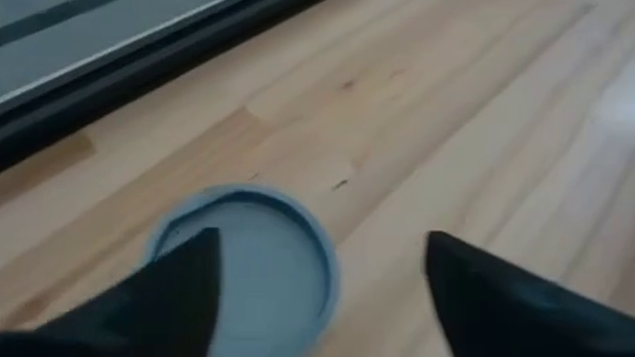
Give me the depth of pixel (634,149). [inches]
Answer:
12.3
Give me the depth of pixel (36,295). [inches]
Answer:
7.0
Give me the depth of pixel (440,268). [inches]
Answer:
4.0
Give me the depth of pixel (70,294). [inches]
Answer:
7.2
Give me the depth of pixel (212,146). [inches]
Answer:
9.3
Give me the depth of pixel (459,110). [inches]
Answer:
11.5
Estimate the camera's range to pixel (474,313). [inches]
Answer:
3.4
